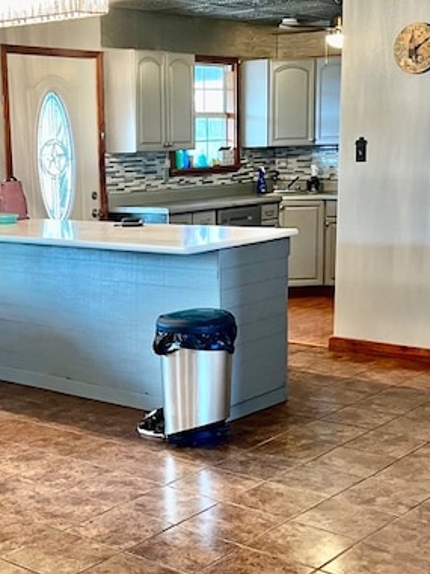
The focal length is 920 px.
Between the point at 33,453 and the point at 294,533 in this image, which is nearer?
the point at 294,533

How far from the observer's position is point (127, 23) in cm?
755

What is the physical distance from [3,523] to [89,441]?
0.98 meters

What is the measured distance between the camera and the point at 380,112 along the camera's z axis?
5799 millimetres

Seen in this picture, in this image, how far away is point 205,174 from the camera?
28.5 feet

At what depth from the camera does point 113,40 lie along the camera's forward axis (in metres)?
7.38

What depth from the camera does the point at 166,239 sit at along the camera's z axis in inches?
181

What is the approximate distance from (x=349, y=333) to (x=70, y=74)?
2.90 meters

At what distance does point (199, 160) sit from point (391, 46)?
3205 mm

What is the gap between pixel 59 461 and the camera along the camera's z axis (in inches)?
158

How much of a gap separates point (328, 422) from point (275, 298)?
0.70 m

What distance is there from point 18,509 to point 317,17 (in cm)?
632

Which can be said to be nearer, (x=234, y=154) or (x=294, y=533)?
(x=294, y=533)

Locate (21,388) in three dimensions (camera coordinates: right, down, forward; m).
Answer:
(-1.13, 0.60, 5.27)

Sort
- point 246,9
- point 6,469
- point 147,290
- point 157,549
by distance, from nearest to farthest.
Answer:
point 157,549 → point 6,469 → point 147,290 → point 246,9

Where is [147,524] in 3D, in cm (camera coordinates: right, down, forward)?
(-25, 87, 333)

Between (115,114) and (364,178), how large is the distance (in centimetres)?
228

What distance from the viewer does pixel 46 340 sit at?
5.19 metres

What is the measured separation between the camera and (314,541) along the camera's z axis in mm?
3194

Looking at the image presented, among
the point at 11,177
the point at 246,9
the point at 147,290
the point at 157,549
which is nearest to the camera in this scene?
the point at 157,549

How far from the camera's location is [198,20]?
8378 mm

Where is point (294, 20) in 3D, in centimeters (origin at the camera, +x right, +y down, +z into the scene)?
(70, -238, 839)
